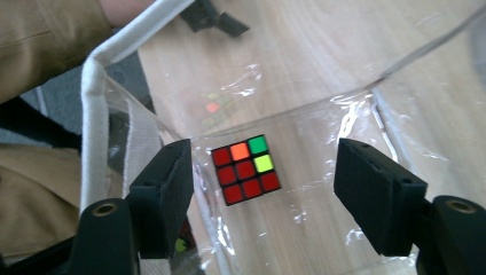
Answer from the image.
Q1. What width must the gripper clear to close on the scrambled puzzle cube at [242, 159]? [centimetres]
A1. Around 5.6 centimetres across.

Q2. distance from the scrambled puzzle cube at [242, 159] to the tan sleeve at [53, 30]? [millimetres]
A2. My estimate is 284 millimetres.

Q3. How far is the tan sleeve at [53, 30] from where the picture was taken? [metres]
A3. 0.303 metres from the camera.

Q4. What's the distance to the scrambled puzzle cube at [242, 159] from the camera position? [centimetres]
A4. Somewhere near 24.3 centimetres.

